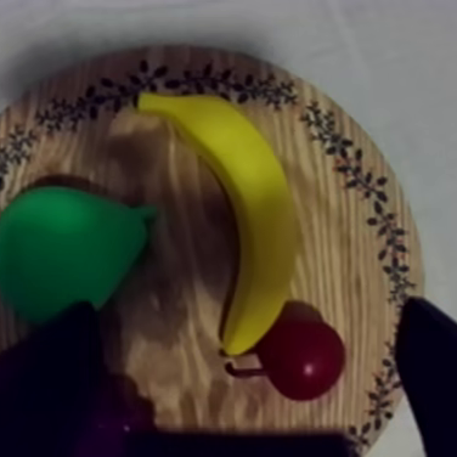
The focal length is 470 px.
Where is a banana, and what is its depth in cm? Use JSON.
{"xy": [226, 140], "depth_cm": 23.7}
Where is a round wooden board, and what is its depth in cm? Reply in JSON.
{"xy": [71, 136], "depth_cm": 23.3}
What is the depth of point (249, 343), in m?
0.252
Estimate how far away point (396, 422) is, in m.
0.316
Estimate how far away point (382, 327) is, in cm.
29.6
